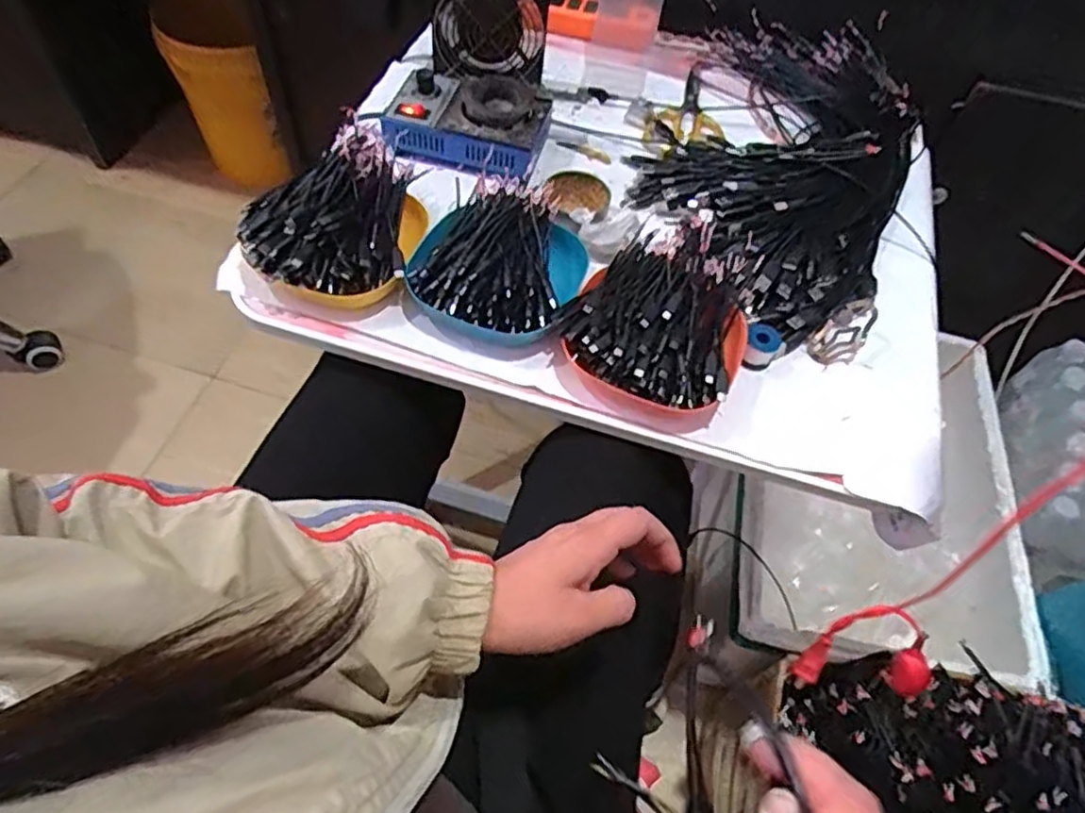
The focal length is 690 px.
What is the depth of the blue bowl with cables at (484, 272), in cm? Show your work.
Opposite edges: (549, 186), (428, 314)
Real size ~ 15.2 cm
Size in pixels = sqrt((549 - 428)**2 + (314 - 186)**2) = 176 px
Depth = focal length * real size / size in pixels = 690 * 15.2 / 176 = 59.6 cm
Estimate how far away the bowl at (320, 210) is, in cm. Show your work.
Opposite edges: (254, 270), (390, 148)
Real size ~ 16.0 cm
Size in pixels = sqrt((390 - 254)**2 + (270 - 148)**2) = 183 px
Depth = focal length * real size / size in pixels = 690 * 16.0 / 183 = 60.3 cm
